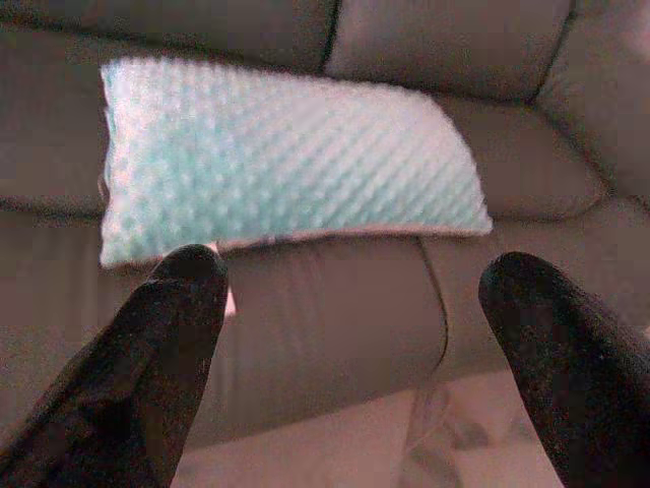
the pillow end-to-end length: 0.401 m
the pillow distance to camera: 0.390 m
